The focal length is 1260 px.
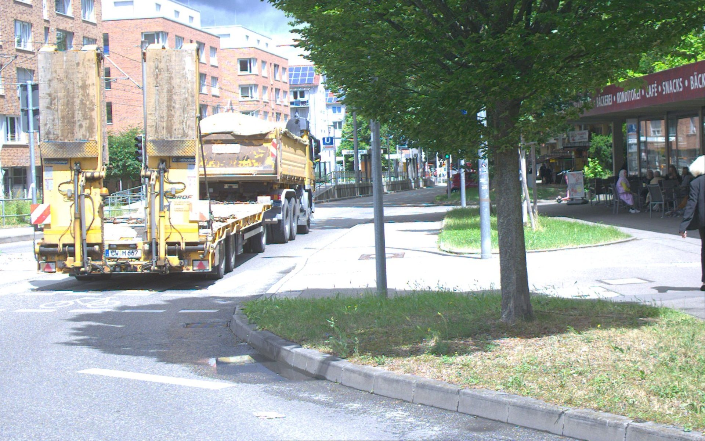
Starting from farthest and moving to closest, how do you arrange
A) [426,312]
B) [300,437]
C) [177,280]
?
[177,280] > [426,312] > [300,437]

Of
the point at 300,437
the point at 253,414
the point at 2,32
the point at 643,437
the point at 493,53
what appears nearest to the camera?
the point at 643,437

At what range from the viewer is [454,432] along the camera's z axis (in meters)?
8.05

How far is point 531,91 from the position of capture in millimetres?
10180

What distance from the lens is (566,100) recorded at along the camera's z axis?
1041 cm

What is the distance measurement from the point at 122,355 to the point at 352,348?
2.76 metres

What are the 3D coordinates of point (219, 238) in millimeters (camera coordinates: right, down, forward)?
(-1881, 321, 18122)

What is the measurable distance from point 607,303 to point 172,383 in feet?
16.9

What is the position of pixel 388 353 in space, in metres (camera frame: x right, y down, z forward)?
(0.31, 1.12, 10.28)

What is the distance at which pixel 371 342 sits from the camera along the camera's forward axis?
10.9 m

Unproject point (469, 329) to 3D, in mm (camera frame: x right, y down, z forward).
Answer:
(1048, 989, 11068)

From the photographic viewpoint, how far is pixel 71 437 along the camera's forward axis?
8077mm

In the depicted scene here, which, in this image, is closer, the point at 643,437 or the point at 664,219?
the point at 643,437

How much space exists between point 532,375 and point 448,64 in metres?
2.54

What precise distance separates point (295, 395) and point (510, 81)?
2.93 meters

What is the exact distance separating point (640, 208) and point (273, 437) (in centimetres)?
3207

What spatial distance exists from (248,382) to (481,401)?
8.42ft

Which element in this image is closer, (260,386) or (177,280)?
(260,386)

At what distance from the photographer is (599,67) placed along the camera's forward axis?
35.4 ft

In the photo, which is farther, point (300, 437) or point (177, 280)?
point (177, 280)

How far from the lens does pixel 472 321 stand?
11472mm

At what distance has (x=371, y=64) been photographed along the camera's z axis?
11036 mm

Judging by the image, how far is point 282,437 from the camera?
8066 millimetres
